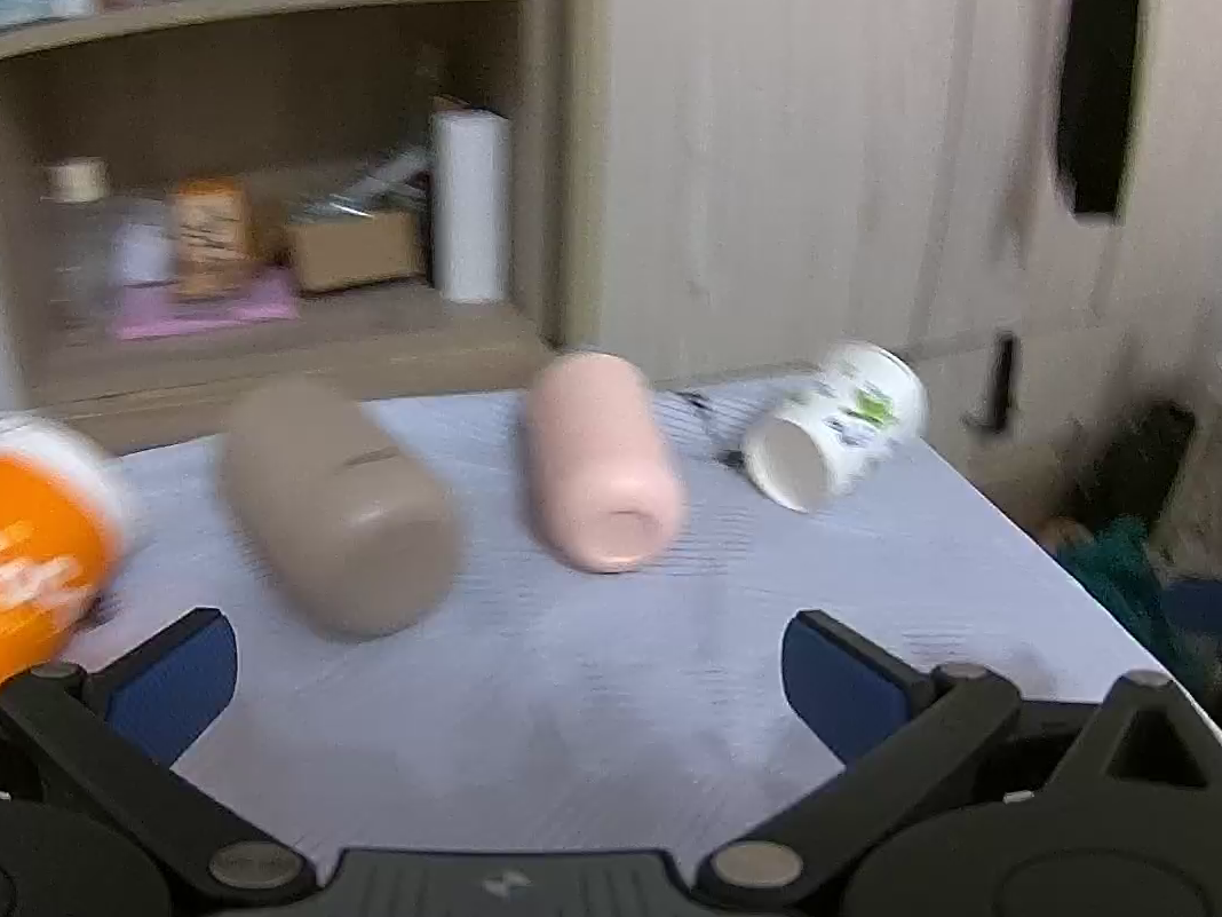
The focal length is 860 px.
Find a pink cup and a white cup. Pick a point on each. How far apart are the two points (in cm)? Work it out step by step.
Pink cup: at (600, 474), depth ~ 35.7 cm
White cup: at (834, 428), depth ~ 39.3 cm
Gap in the image plane ~ 12.2 cm
Depth gap = 39.3 - 35.7 = 3.6 cm
Straight-line distance = sqrt(gap in the image plane**2 + depth gap**2) = sqrt(12.2**2 + 3.6**2) = 12.7 cm
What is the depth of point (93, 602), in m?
0.35
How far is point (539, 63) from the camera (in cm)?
67.3
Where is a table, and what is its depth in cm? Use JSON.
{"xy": [605, 697], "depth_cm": 31.5}
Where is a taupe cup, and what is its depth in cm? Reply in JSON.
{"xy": [342, 508], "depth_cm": 30.9}
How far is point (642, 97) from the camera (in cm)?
64.4
